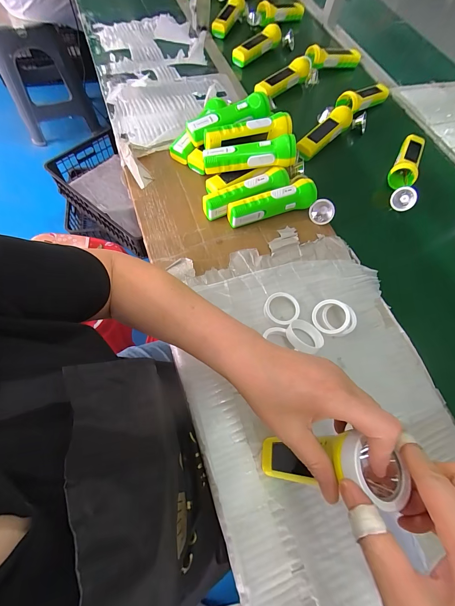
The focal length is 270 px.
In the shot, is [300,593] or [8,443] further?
[300,593]

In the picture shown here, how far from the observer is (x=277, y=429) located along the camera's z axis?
21.7 cm

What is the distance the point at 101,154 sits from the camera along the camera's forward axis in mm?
1168

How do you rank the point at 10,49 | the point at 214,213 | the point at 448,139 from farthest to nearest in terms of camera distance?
the point at 10,49
the point at 448,139
the point at 214,213

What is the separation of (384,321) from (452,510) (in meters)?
0.299

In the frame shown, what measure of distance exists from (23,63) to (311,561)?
6.079ft

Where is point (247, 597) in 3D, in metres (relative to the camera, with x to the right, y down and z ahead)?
(0.021, 0.307, 0.281)

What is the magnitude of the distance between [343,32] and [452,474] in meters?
0.958

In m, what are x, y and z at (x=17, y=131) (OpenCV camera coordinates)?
(-0.995, -0.815, 1.283)

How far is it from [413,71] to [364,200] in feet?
1.161

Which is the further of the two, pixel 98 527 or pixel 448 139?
pixel 448 139

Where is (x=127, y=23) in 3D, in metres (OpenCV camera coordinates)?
(-0.231, -0.643, 0.623)

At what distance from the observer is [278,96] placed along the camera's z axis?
2.043ft

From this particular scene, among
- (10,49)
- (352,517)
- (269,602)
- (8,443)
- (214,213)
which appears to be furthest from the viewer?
(10,49)

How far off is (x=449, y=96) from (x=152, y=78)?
66.3 cm

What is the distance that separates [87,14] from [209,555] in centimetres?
106.4

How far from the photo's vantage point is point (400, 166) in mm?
497

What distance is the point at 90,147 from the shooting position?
111.3 cm

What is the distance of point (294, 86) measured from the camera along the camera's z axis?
621mm

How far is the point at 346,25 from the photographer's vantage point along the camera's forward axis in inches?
27.17

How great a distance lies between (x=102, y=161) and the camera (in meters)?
1.202

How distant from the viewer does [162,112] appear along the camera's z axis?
561mm

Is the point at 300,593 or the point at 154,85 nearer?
the point at 300,593
